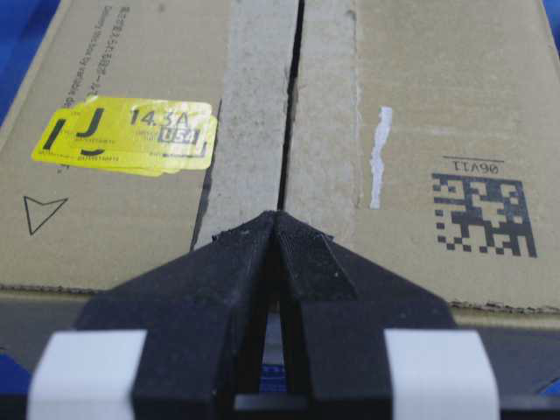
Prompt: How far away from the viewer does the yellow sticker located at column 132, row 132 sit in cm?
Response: 19.8 centimeters.

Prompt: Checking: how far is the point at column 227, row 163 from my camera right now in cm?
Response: 18.9 centimeters.

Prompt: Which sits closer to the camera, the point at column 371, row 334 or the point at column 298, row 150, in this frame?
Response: The point at column 371, row 334.

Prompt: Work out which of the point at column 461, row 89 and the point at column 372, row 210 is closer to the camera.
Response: The point at column 372, row 210.

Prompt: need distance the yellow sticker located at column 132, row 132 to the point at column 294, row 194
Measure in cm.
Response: 6.2 centimeters.

